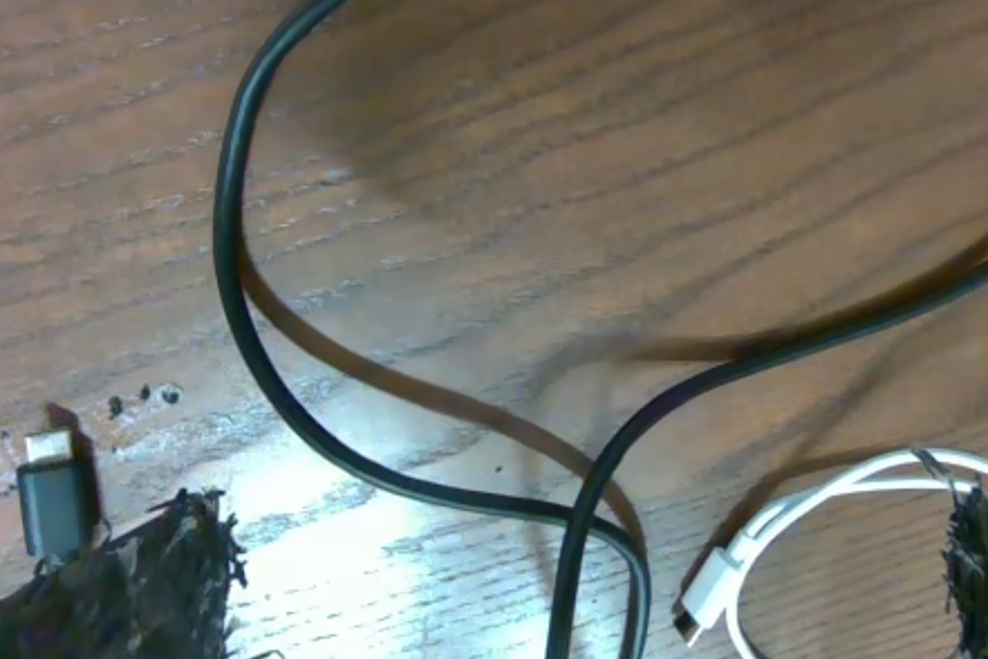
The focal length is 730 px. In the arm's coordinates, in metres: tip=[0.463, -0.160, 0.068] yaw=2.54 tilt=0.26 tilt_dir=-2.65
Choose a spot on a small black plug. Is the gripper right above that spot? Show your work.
Small black plug: pixel (54, 489)
Where the gripper would land: (536, 385)
Gap right in the picture ≈ -0.107 m
Gap up in the picture ≈ -0.021 m
Picture right, in the arm's axes = (cos(yaw), sin(yaw)) = (cos(2.54), sin(2.54)) = (-0.824, 0.566)
Picture up, in the arm's axes = (-sin(yaw), cos(yaw)) = (-0.566, -0.824)
Move = gap right · picture right + gap up · picture up = -0.107 · (-0.824, 0.566) + (-0.021) · (-0.566, -0.824) = (0.100, -0.043) m
Target = tip + move = (0.463, -0.160) + (0.100, -0.043) = (0.563, -0.203) m
Distance to move = √(0.100² + (-0.043)²) = 0.109 m
Lined up (within 0.02 m)? 0.109 ≥ 0.02, so no
